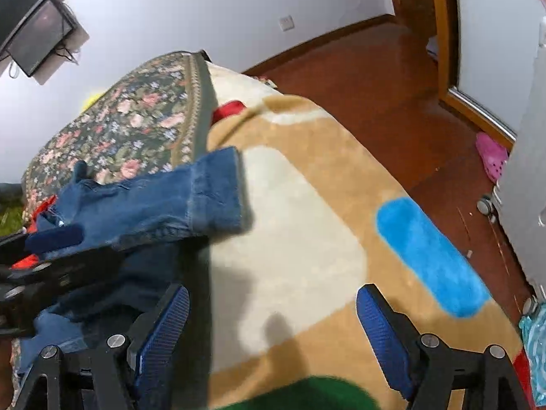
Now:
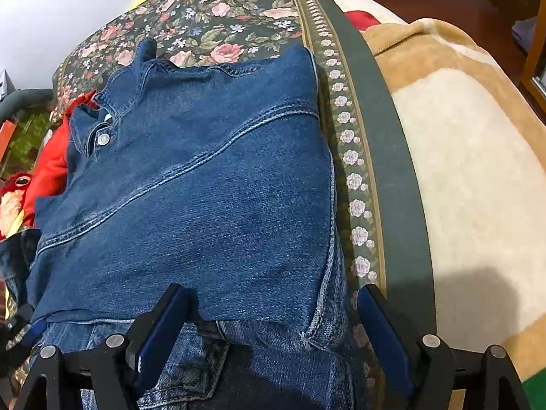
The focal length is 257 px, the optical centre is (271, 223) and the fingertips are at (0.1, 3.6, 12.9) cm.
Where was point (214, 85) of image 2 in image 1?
[118, 199]
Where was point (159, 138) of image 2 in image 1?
[87, 242]
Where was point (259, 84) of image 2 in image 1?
[136, 199]
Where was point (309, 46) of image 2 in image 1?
[174, 157]
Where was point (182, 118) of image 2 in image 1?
[100, 227]
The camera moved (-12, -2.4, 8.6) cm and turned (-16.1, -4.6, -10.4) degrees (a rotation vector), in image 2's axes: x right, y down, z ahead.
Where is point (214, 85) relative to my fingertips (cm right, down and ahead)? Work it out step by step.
Same point in image 1: (118, 199)
Lens distortion: too large to triangulate
Depth: about 22.6 cm
Right of the camera: about -5.6 cm
Down from the camera: about -13.7 cm
From the fingertips = (right, down, depth) - fingertips = (-5.6, -13.7, 22.6) - (0.1, 3.6, 12.9) = (-5.7, -17.3, 9.7) cm
Between the fingers? no
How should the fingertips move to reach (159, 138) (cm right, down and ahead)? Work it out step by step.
Same point in image 1: (87, 242)
Lens distortion: too large to triangulate
Depth: about 21.1 cm
Right of the camera: about -10.2 cm
Down from the camera: about -7.8 cm
From the fingertips = (right, down, depth) - fingertips = (-10.2, -7.8, 21.1) - (0.1, 3.6, 12.9) = (-10.3, -11.4, 8.2) cm
Between the fingers? no
